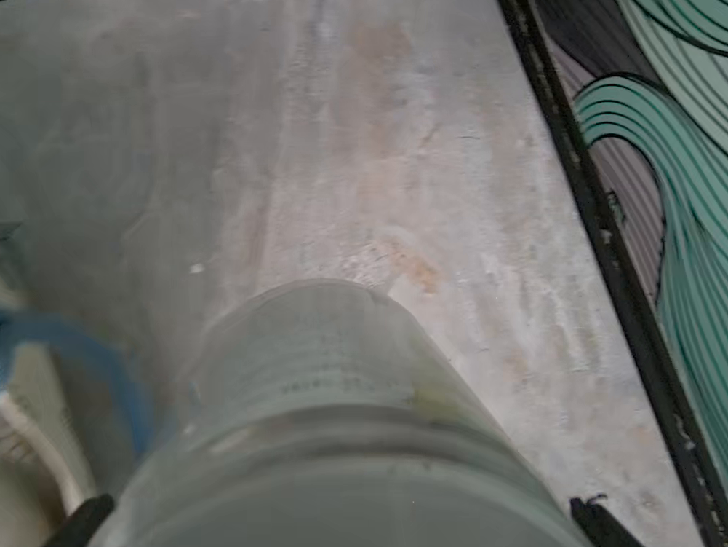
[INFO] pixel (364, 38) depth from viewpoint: 0.43 m
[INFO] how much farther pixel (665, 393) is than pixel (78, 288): 0.06 m
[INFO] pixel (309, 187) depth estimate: 0.40 m
